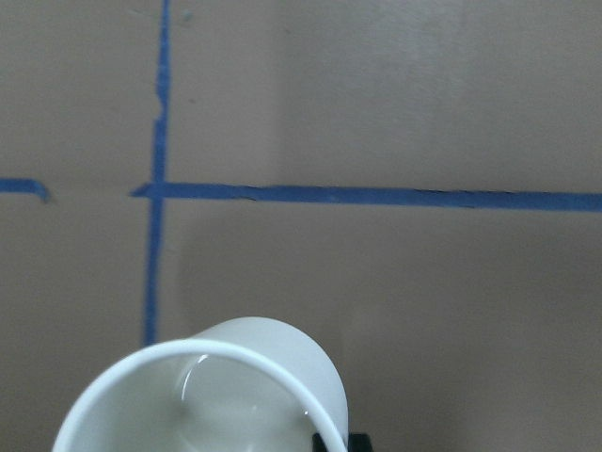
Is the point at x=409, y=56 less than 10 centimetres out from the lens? Nope.
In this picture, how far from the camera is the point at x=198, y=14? 28.1 centimetres.
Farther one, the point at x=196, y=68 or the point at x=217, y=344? The point at x=196, y=68.
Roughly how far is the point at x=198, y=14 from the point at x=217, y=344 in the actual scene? 21.6 centimetres.
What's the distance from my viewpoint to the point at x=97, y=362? 27.6 centimetres.
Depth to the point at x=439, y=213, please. 24.8 centimetres.
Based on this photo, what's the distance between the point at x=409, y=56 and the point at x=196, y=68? 13.3 centimetres.
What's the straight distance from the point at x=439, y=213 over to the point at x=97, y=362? 23.0 centimetres.
